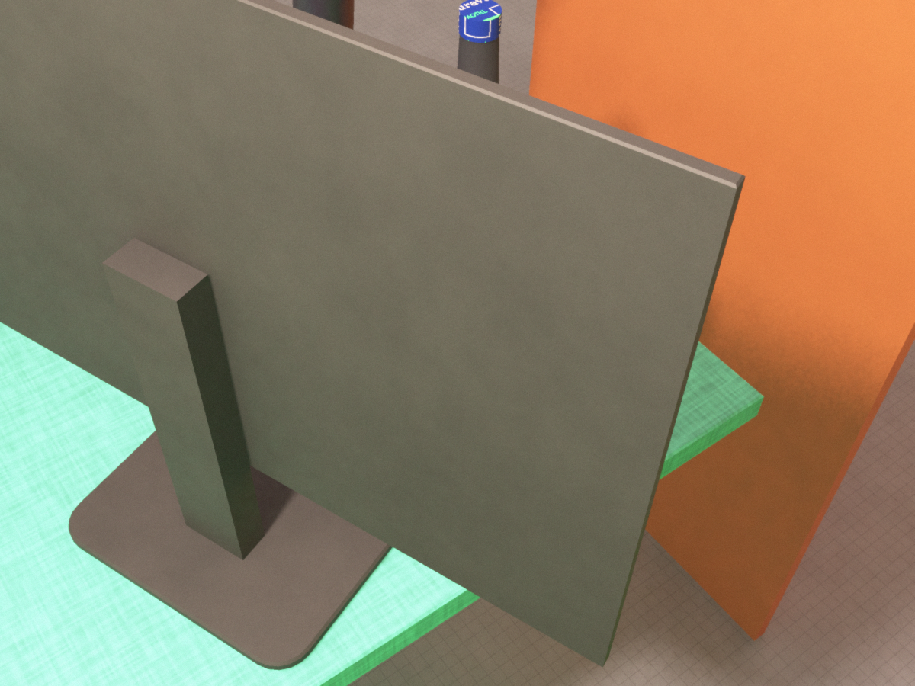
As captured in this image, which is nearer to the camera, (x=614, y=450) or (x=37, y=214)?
(x=614, y=450)

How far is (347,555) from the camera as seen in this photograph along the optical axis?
766mm

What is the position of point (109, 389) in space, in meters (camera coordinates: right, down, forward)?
(-0.294, 0.039, 0.879)

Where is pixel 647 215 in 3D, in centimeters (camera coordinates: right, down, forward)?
(6.9, -4.6, 37.8)

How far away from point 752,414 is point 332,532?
1.238 feet

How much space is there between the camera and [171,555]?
76.3 cm

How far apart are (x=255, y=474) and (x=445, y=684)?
72.4 cm

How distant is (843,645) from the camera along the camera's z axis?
1472mm

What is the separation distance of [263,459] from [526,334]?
0.295 metres

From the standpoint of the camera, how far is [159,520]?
782mm

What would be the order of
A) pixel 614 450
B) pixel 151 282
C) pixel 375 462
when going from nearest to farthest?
pixel 614 450
pixel 151 282
pixel 375 462

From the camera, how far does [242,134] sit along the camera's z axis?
1.571 ft

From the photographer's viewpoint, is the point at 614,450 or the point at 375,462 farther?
the point at 375,462

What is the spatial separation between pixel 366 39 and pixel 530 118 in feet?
0.250

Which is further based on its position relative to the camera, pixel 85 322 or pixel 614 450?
pixel 85 322

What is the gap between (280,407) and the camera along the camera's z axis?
632mm

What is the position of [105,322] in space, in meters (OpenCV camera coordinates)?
(-0.234, -0.014, 0.692)

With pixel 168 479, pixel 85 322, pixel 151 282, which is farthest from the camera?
pixel 168 479

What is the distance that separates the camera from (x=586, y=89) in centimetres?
124.2

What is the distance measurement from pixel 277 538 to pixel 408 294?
349 millimetres

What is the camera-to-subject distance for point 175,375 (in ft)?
2.038

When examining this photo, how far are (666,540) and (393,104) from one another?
1253mm

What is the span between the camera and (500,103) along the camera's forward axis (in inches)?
15.04
